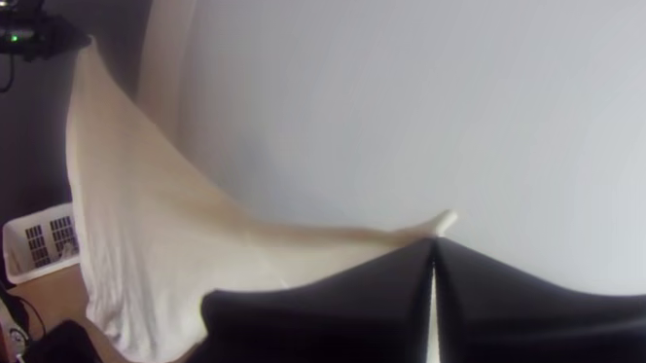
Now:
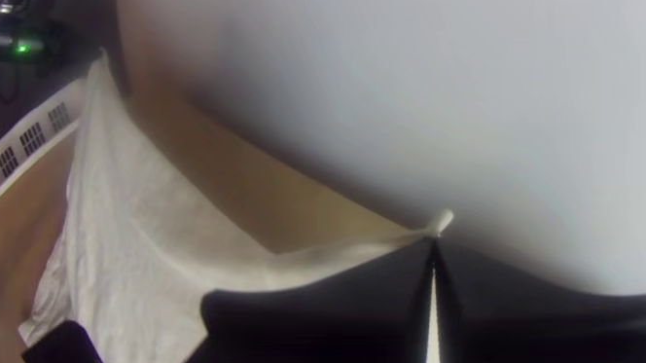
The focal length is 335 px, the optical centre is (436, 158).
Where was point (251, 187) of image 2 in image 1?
hidden
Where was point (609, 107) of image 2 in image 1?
hidden
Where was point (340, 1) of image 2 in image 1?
[351, 209]
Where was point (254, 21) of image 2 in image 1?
[284, 206]
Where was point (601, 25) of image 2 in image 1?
[514, 233]
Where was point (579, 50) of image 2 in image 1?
[501, 248]
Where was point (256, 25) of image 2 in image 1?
[285, 209]
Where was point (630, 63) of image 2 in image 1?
[534, 253]
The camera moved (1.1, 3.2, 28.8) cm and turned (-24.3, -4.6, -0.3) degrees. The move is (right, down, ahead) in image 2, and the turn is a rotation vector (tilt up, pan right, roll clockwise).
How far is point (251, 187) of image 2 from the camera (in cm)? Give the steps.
Same point in image 1: hidden, so can't triangulate
Depth by eye ≈ 45.7 cm
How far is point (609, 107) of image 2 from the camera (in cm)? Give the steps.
Same point in image 1: hidden, so can't triangulate
Depth by eye ≈ 38.0 cm
